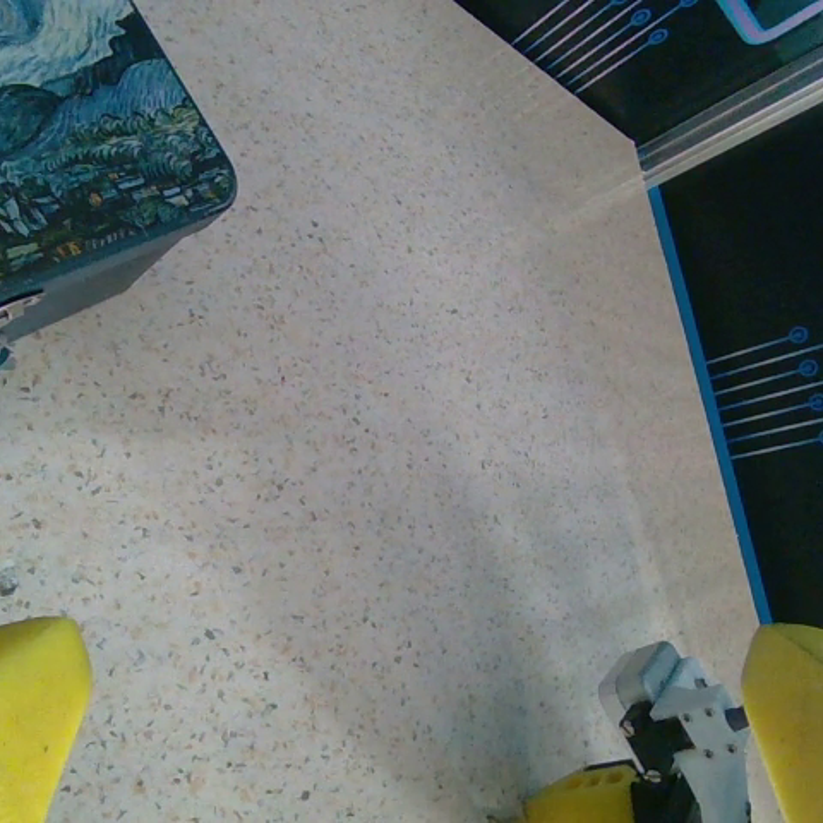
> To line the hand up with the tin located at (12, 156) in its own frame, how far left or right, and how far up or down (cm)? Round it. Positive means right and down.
(-10, -5)
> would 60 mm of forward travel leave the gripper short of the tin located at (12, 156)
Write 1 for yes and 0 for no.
1
